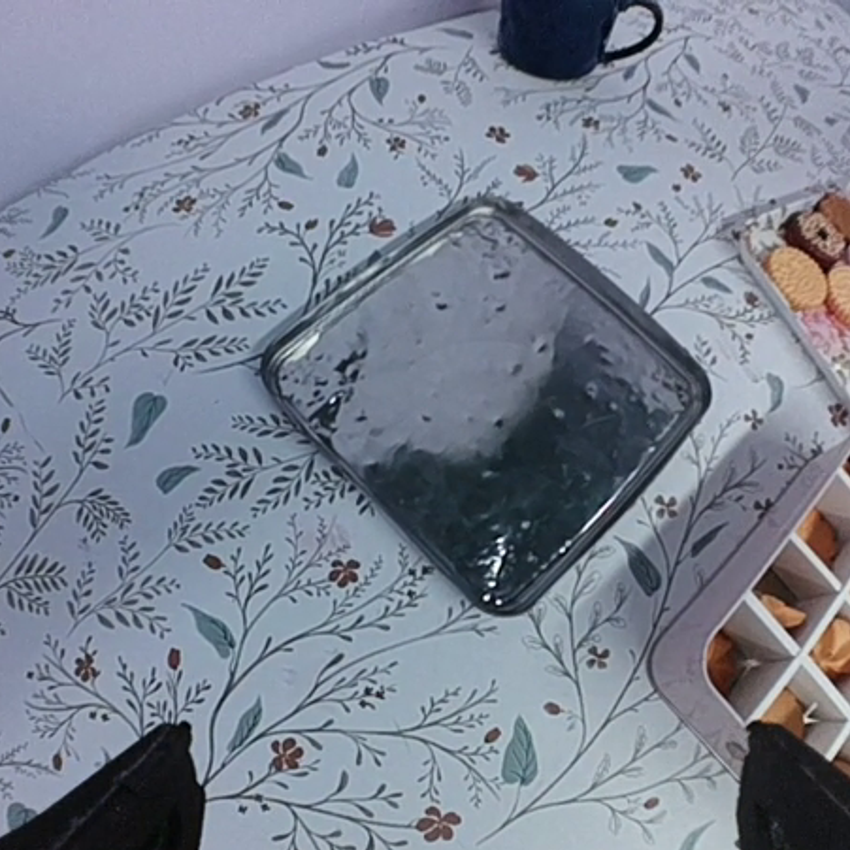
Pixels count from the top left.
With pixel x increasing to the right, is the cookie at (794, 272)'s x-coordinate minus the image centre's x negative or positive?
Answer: positive
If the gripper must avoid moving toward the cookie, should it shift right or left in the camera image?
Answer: left
